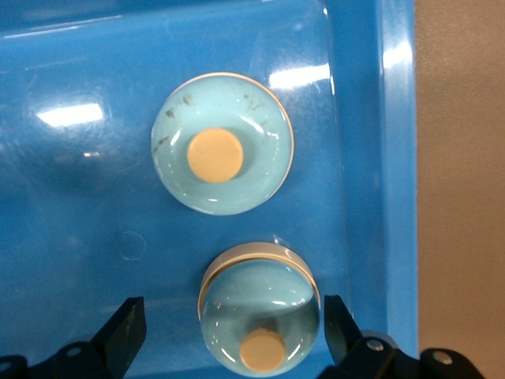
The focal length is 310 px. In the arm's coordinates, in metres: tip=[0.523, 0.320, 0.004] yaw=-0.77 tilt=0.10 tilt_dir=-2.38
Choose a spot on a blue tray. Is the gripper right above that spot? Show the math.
Blue tray: at (95, 234)
Spot straight below the gripper: (234, 301)
Offset right in the picture ≈ -0.074 m
Offset up in the picture ≈ 0.037 m
Picture right, in the arm's axes = (cos(yaw), sin(yaw)) = (cos(-0.77), sin(-0.77)) = (0.718, -0.696)
Picture up, in the arm's axes = (-sin(yaw), cos(yaw)) = (0.696, 0.718)
Move = offset right * picture right + offset up * picture up = -0.074 * (0.718, -0.696) + 0.037 * (0.696, 0.718) = (-0.027, 0.078) m
Goal = tip + move = (0.523, 0.320) + (-0.027, 0.078) = (0.496, 0.398) m
Length of the move = sqrt((-0.027)^2 + 0.078^2) = 0.083 m
Lined up (within 0.02 m)? 0.083 >= 0.02, so no
